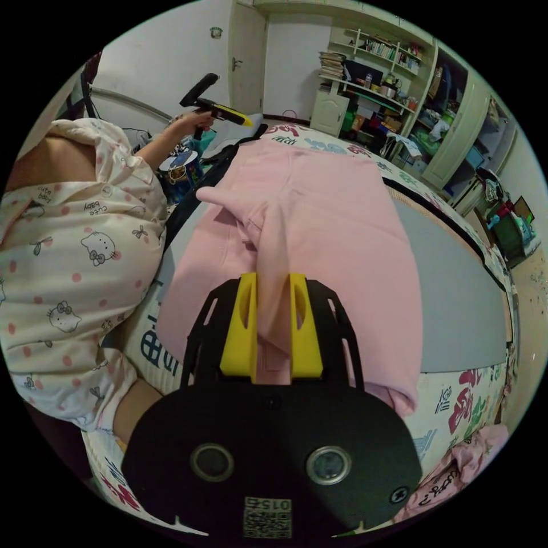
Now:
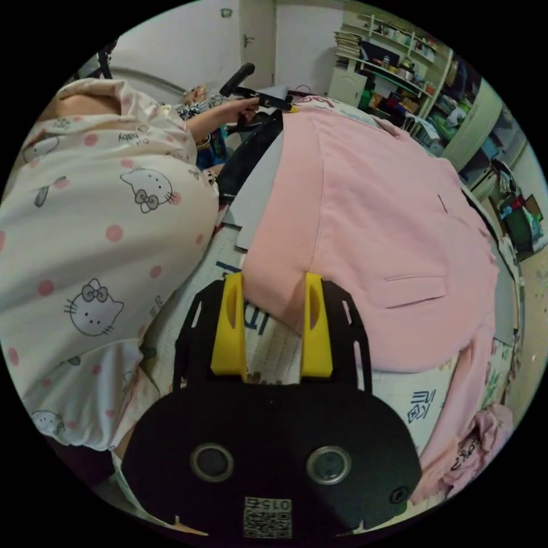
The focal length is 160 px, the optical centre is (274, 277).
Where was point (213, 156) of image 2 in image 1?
[191, 188]
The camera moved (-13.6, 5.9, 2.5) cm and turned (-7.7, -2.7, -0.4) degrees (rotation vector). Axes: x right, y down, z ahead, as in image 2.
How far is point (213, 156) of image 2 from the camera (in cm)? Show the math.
In image 1: (191, 188)
Lens distortion: too large to triangulate
Estimated depth ≈ 92.6 cm
